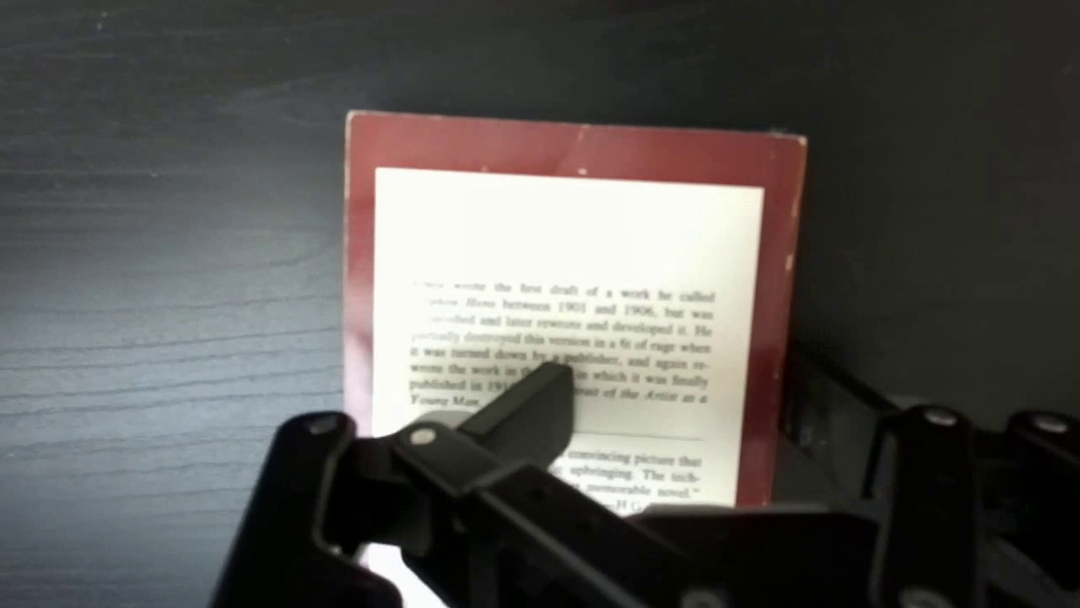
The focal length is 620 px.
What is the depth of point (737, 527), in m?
0.092
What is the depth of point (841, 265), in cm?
16.1
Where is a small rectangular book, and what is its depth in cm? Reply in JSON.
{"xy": [579, 246], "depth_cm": 14.9}
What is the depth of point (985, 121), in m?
0.156
